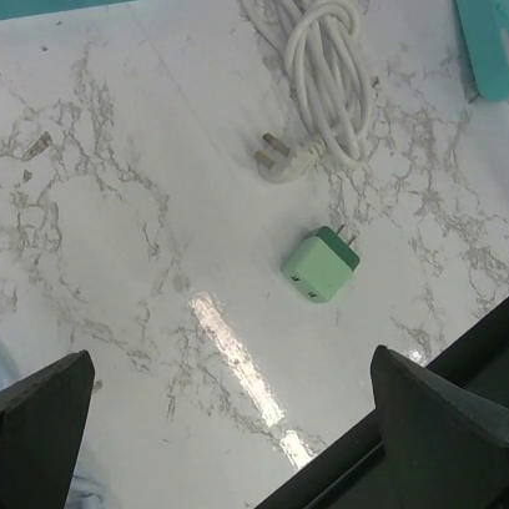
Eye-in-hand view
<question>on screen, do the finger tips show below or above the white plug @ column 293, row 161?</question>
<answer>The finger tips appear below the white plug @ column 293, row 161 in the 2D image.</answer>
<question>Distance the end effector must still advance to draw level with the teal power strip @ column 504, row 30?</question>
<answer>Still 35.7 centimetres.</answer>
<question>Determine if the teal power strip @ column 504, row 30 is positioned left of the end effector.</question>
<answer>No.</answer>
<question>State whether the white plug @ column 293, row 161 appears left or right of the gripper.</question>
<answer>Easy: right.</answer>
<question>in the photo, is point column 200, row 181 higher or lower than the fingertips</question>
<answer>In the photo, point column 200, row 181 appears higher than the fingertips.</answer>
